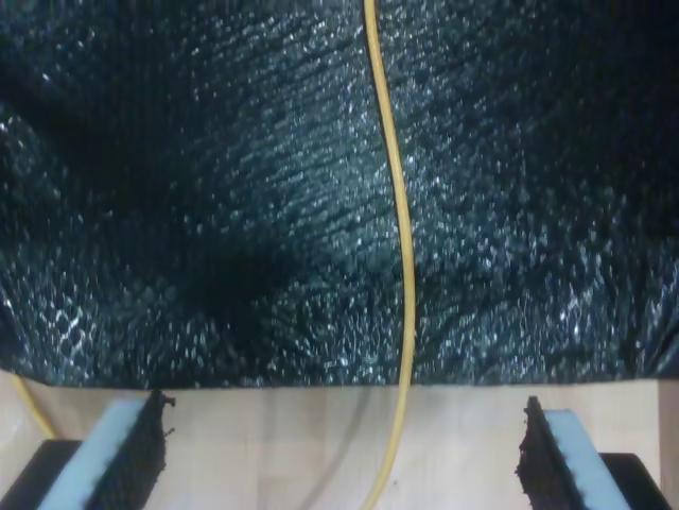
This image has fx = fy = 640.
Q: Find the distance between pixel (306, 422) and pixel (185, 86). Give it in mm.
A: 223 millimeters
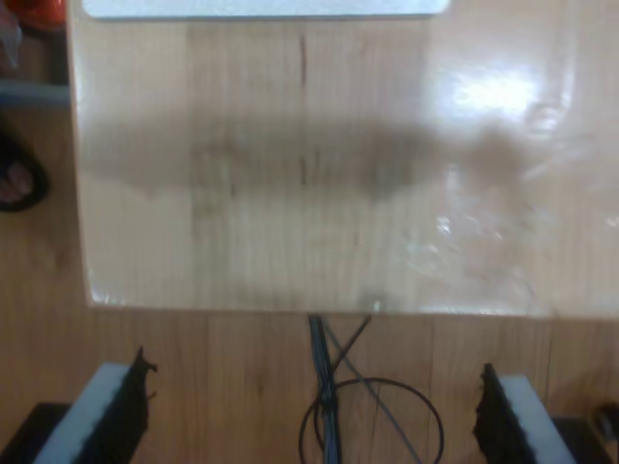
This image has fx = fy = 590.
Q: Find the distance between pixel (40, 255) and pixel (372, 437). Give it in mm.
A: 535 millimeters
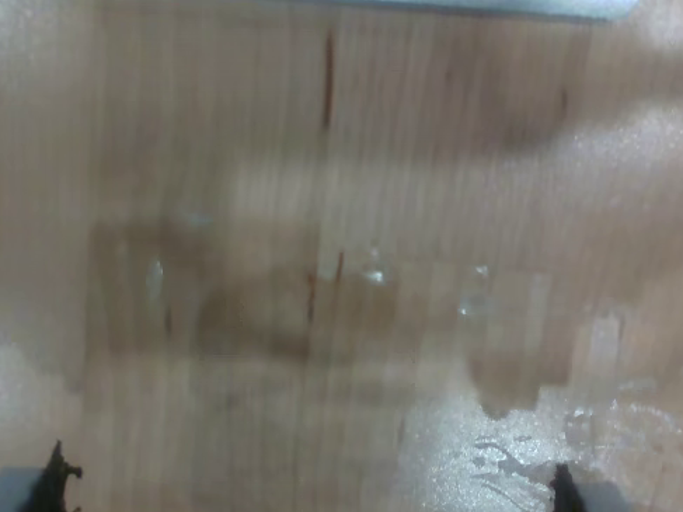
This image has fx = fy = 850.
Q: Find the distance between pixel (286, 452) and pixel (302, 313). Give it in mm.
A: 30 millimeters
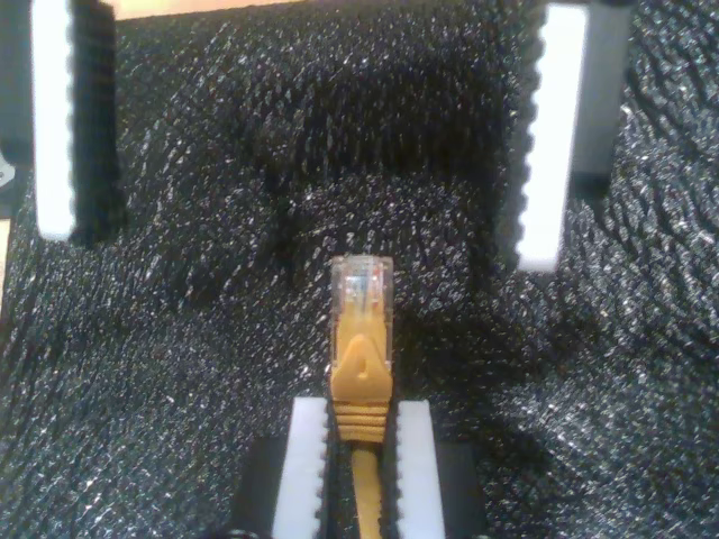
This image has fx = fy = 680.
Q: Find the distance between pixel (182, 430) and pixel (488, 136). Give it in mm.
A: 237 millimeters
